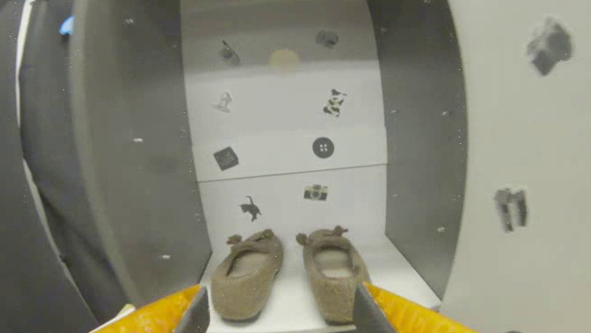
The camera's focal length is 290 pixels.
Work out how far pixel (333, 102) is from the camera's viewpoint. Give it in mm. Its depth is about 494 mm.
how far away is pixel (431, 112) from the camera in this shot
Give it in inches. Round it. Somewhere near 13 in.
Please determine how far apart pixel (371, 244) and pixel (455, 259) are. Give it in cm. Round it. About 25 cm apart.
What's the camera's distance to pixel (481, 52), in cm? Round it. 21 cm, roughly.
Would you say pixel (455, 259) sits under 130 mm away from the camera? no
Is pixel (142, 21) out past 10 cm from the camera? yes
